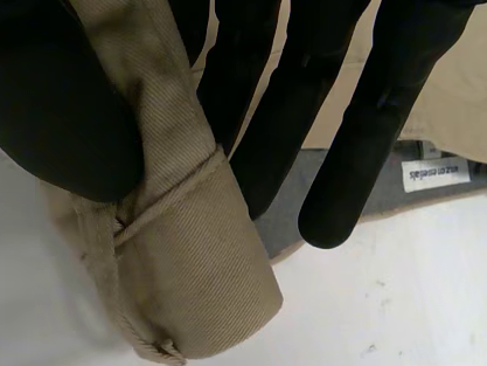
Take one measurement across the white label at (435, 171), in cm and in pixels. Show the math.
True size ≈ 1.8 cm
Opposite edges: (434, 159), (438, 188)
Size in pixels = √((438 − 434)² + (188 − 159)²) = 29 px
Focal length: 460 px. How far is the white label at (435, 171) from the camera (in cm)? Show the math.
Depth = focal length × true size ÷ size in pixels = 460 × 1.8 ÷ 29 = 28.6 cm
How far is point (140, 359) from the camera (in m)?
0.172
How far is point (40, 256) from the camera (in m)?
0.157
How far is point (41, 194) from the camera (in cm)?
15.8
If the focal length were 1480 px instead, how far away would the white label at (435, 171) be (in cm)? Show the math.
Depth = focal length × true size ÷ size in pixels = 1480 × 1.8 ÷ 29 = 91.9 cm
